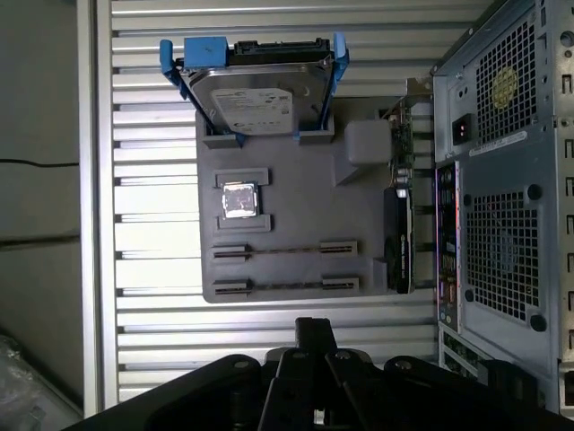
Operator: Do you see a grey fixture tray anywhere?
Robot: Yes.
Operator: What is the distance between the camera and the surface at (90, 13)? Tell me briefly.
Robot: Roughly 37.8 cm from the viewpoint.
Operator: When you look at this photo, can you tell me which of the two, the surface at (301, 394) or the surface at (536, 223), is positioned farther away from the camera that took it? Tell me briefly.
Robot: I think the surface at (536, 223).
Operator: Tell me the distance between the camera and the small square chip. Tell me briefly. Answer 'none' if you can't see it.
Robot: 35.5 cm or so.
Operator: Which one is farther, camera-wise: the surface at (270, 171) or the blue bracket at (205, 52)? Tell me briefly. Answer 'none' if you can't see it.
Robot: The surface at (270, 171) is farther.
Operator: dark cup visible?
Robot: No.
